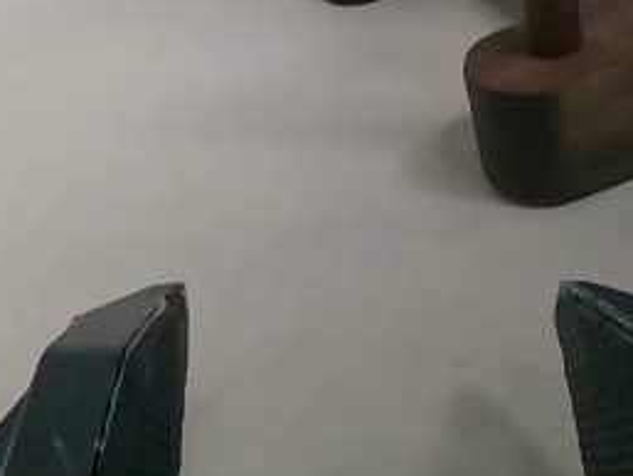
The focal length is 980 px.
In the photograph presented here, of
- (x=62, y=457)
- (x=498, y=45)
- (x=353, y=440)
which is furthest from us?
(x=498, y=45)

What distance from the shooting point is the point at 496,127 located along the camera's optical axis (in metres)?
0.142

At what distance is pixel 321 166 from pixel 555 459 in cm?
7.4

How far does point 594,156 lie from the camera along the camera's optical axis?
0.459 ft

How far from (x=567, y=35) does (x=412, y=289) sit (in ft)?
0.138

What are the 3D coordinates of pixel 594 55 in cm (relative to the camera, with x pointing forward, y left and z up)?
(13.8, -3.9, 2.6)

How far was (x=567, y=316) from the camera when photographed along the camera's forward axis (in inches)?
4.37

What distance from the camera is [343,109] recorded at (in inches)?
7.14

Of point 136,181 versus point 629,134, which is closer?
point 629,134

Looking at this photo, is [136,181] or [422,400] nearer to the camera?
[422,400]

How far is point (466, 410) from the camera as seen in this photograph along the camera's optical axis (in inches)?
4.57

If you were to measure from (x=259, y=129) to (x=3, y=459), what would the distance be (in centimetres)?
11.9

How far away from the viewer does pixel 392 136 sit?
0.169 m

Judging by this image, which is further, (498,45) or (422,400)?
(498,45)

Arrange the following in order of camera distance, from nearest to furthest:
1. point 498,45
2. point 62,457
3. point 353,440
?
point 62,457, point 353,440, point 498,45

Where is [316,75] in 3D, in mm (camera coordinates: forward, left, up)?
(196, 0, 33)

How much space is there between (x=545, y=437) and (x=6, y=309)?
0.089 metres

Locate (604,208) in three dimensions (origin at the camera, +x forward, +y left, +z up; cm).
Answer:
(14.0, -4.1, 0.4)

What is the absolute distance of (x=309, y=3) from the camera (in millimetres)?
225

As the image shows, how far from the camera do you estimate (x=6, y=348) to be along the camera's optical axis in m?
0.146

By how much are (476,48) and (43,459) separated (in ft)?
0.334

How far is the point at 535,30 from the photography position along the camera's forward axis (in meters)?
0.137

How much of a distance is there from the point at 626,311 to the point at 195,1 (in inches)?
6.84
